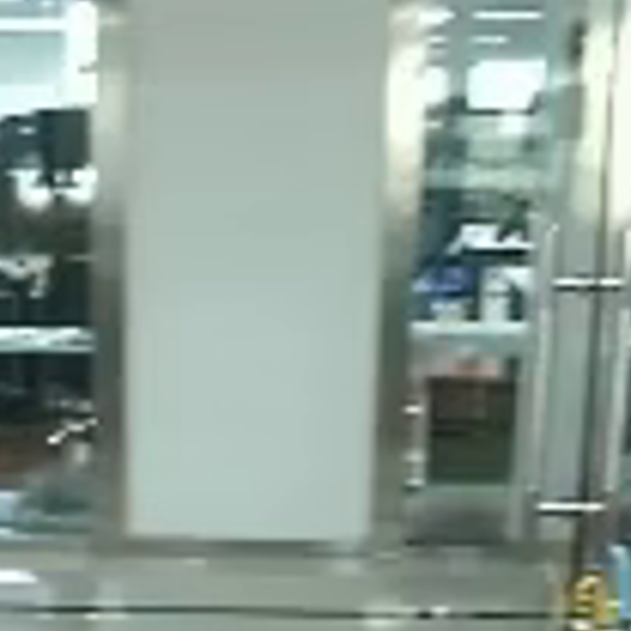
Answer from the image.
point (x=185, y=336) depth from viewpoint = 133 cm
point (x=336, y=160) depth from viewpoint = 132 cm
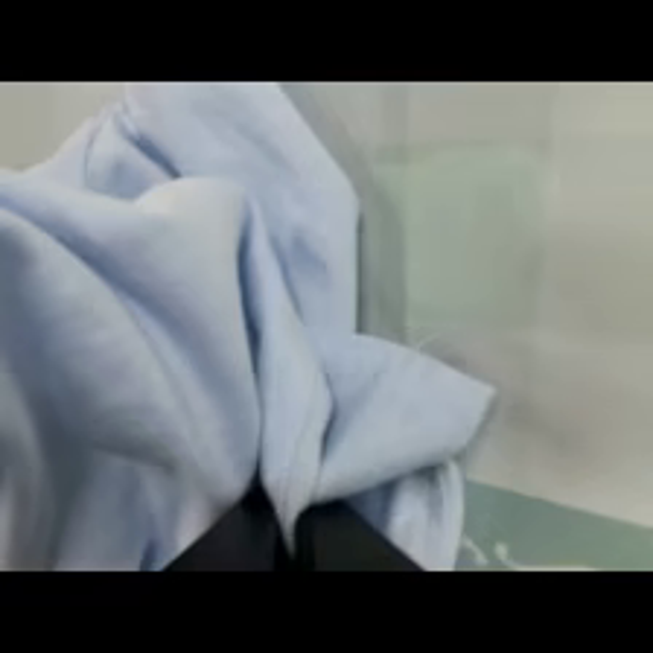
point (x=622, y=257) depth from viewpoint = 13 cm
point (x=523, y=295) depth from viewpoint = 14 cm
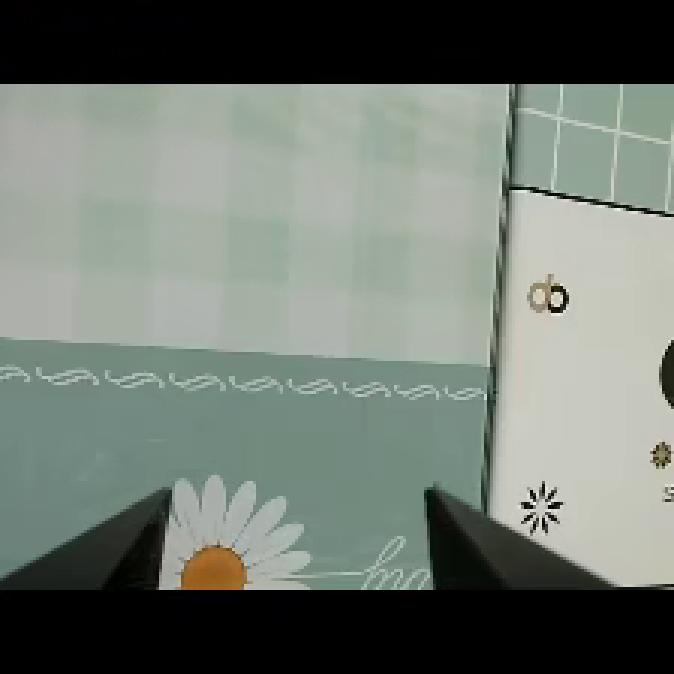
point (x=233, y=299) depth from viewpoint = 41 cm
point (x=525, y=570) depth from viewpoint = 14 cm
